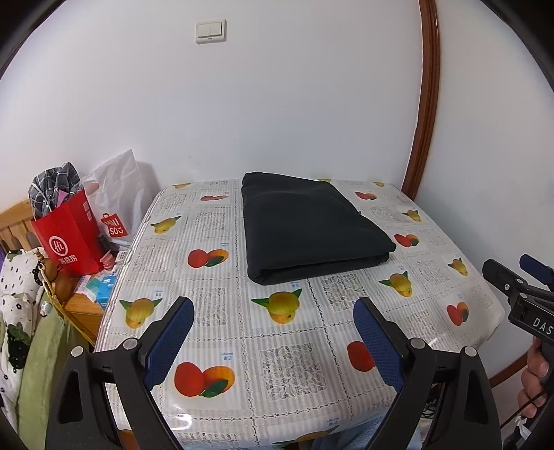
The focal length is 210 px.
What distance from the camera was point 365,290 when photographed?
344 millimetres

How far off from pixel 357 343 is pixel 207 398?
0.720ft

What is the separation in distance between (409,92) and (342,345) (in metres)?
0.808

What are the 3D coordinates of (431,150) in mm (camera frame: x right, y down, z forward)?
(610, -346, 614)

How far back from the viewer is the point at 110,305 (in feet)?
0.943

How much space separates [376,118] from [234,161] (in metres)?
0.504

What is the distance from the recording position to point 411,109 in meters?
0.554

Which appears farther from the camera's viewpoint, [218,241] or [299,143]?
[299,143]

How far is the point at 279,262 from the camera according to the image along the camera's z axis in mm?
320

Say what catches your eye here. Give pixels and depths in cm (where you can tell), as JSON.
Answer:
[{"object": "folded black garment", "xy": [308, 225]}, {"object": "table", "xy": [312, 346], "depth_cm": 26.8}, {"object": "red paper bag", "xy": [69, 239]}]

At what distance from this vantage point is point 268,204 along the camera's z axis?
1.457ft

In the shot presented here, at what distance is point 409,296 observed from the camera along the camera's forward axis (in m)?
0.332

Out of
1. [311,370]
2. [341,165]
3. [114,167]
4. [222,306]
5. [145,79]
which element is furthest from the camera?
[341,165]

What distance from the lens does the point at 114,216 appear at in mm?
525

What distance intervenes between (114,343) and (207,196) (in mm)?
465

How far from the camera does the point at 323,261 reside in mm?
337

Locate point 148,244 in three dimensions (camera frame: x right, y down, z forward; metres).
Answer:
(-0.290, 0.011, 0.430)

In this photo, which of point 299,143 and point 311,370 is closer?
point 311,370
